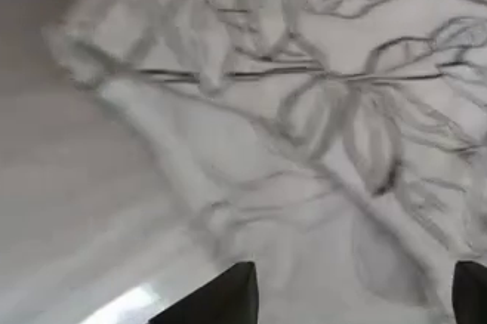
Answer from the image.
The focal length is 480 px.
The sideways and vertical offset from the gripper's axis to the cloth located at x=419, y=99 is 3.6 centimeters to the right and 2.7 centimeters up.
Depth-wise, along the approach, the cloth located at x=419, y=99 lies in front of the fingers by 10.9 centimeters.
